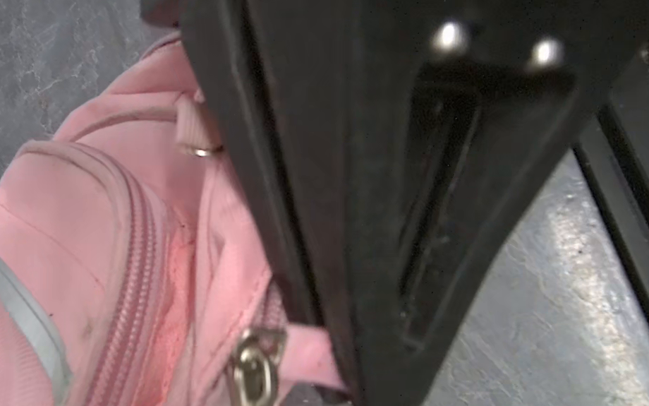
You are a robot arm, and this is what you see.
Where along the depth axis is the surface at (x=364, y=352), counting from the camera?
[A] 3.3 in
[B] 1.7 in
[A] 3.3 in

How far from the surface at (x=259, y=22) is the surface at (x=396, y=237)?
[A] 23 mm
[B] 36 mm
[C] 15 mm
[B] 36 mm

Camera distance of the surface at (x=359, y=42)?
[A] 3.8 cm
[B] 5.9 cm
[B] 5.9 cm

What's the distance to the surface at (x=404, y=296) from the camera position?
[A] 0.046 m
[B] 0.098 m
[B] 0.098 m

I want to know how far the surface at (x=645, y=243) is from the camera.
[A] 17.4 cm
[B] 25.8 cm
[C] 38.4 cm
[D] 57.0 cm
[B] 25.8 cm

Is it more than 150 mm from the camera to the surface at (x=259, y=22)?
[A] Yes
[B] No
[B] No

